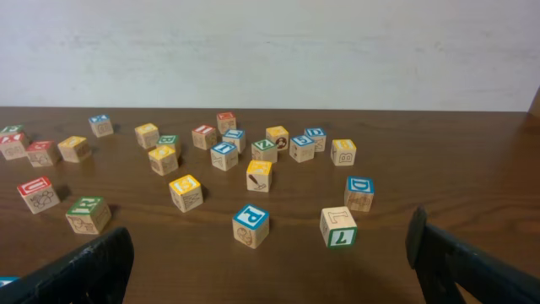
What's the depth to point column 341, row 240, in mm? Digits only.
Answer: 292
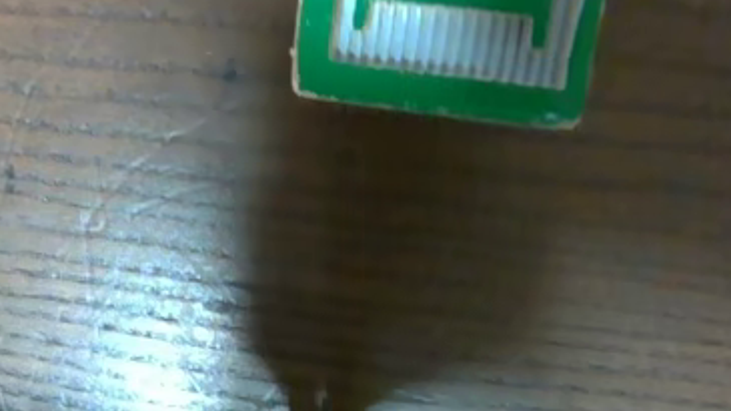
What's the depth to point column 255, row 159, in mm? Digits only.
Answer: 96
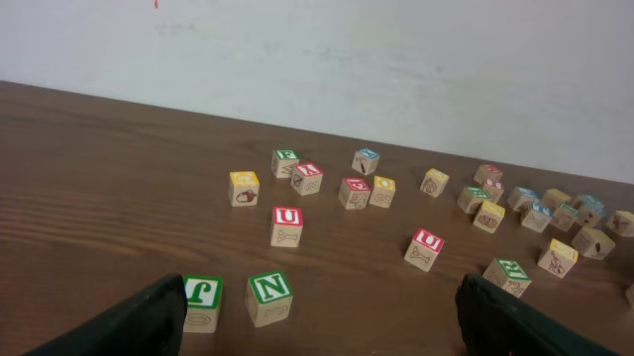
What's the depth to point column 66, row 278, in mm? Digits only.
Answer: 261
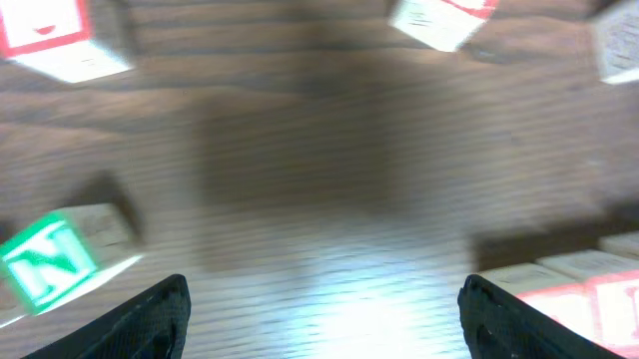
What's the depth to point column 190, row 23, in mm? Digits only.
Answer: 150
